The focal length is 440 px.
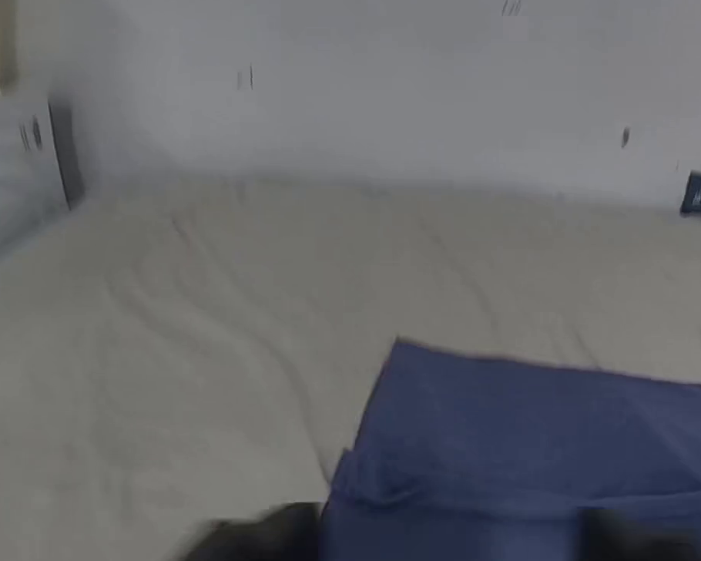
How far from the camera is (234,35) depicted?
1005mm

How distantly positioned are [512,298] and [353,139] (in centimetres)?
67.6

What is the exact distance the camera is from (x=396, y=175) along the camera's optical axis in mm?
1105

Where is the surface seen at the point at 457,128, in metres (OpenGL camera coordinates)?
(0.250, 0.378, -1.018)

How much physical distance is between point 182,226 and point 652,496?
82.8 cm

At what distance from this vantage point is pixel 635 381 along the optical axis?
40.9 cm

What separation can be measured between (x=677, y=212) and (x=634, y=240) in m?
0.350

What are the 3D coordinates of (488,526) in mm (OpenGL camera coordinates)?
(99, -190, -289)

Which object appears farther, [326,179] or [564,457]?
[326,179]

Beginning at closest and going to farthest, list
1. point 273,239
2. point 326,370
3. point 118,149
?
point 326,370 < point 273,239 < point 118,149

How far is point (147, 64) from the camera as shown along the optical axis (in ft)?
3.528

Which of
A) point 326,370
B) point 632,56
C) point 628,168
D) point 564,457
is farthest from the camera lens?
point 628,168

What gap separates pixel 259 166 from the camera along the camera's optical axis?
3.802 ft

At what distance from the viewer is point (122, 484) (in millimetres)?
336

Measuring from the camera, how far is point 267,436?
37.9 cm

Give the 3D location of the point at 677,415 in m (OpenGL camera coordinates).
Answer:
(0.341, -0.143, -0.358)

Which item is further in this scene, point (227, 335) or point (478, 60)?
point (478, 60)

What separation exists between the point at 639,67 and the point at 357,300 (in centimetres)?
91.9

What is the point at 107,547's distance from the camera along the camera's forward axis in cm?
28.4

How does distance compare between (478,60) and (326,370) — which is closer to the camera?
(326,370)

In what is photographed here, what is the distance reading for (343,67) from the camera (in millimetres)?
1001

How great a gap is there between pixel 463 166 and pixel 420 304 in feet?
2.044
